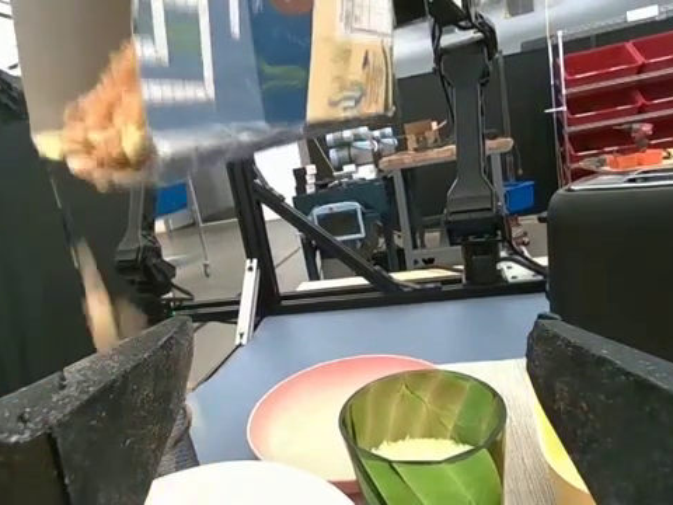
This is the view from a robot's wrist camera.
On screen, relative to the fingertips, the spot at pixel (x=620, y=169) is higher.
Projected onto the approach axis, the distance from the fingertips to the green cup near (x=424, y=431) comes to 134 mm.
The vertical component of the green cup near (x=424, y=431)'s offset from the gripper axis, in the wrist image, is 150 mm down.
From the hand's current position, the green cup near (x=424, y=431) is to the right.
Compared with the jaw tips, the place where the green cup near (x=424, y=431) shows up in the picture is lower.
